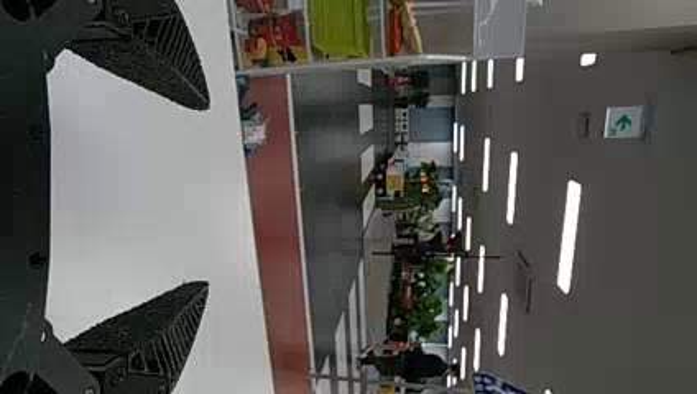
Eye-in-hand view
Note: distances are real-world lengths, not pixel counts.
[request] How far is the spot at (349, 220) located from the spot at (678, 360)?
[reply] Approximately 3942 millimeters.
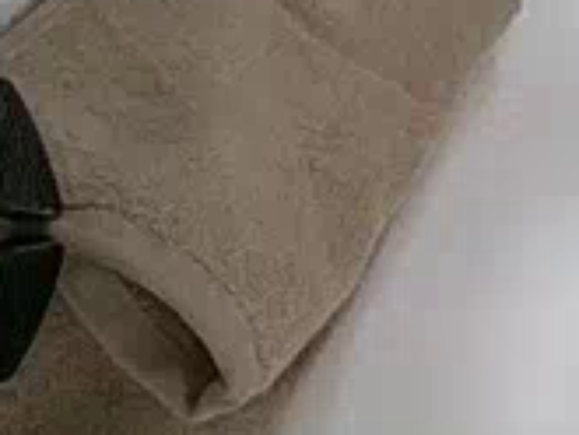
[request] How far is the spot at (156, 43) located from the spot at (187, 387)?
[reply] Approximately 142 millimeters.
